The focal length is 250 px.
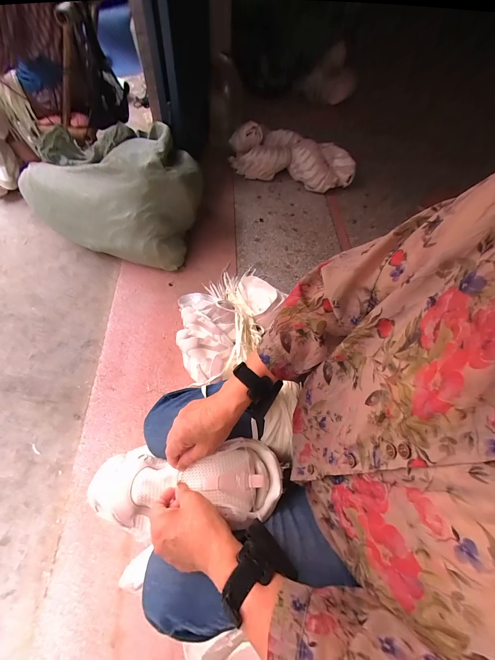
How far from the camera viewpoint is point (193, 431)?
0.321m

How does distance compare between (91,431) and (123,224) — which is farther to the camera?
(123,224)

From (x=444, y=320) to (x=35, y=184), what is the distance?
4.224 feet

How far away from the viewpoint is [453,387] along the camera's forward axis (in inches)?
6.80

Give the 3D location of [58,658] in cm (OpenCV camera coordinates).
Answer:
(-43.2, 75.2, 57.9)

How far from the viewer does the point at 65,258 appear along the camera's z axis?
114.5cm

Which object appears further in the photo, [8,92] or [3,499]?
[8,92]

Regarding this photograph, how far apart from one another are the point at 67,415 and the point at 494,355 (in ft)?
3.409

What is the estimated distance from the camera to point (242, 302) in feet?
3.352

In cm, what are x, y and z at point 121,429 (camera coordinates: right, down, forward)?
(-40.0, 31.6, 80.5)

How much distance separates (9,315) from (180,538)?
46.38 inches

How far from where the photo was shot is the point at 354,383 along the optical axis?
28.2 cm

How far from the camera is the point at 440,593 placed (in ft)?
0.556

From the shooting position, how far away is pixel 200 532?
26.8 centimetres

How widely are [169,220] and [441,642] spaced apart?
3.829 ft

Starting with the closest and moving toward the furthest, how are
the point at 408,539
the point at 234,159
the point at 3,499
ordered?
1. the point at 408,539
2. the point at 3,499
3. the point at 234,159

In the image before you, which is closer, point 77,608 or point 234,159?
point 77,608

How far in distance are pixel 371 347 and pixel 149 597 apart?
390 millimetres

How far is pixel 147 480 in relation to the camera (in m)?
0.353

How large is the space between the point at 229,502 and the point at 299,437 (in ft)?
0.428

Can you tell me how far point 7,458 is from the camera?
77.0 centimetres

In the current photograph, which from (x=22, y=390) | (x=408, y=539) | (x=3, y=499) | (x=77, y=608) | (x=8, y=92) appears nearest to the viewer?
(x=408, y=539)

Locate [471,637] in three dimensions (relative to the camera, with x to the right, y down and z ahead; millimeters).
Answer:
(134, 185, 152)
